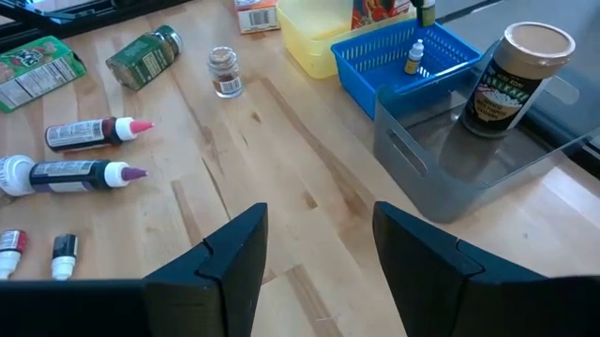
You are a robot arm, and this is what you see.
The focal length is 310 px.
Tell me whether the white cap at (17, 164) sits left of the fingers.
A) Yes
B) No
A
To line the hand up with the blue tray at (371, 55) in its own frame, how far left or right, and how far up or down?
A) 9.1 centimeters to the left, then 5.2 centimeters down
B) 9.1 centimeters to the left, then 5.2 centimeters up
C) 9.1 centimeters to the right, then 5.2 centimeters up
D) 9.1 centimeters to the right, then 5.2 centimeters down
C
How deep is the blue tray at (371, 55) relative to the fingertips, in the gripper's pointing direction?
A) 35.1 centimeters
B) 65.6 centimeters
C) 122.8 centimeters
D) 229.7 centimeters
A
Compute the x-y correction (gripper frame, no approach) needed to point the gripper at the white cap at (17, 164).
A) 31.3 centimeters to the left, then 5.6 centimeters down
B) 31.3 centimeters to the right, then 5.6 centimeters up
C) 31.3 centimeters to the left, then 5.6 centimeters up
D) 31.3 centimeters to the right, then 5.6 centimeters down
A
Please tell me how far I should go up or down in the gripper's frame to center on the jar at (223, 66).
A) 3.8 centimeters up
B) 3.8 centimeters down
A
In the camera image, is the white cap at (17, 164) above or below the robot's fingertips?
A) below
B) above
B
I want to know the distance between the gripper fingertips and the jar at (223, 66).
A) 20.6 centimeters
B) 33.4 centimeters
B
